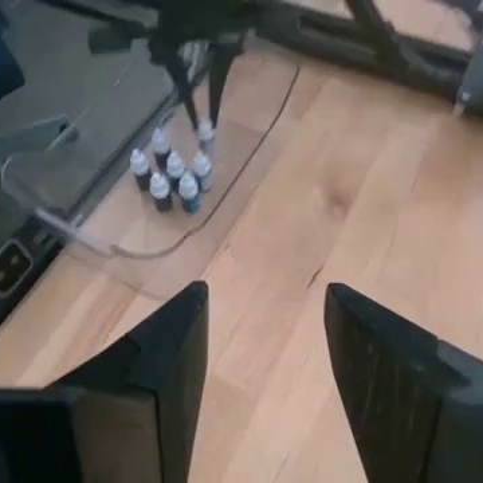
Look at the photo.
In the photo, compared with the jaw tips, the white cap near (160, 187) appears higher.
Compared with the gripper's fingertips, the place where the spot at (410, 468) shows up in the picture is lower.
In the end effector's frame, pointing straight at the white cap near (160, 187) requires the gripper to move down.
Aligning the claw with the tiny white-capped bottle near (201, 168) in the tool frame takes 35 mm left and 31 mm down.
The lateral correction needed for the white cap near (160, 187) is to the left.
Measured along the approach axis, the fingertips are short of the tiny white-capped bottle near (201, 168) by 334 mm.
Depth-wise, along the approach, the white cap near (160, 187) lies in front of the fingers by 315 mm.
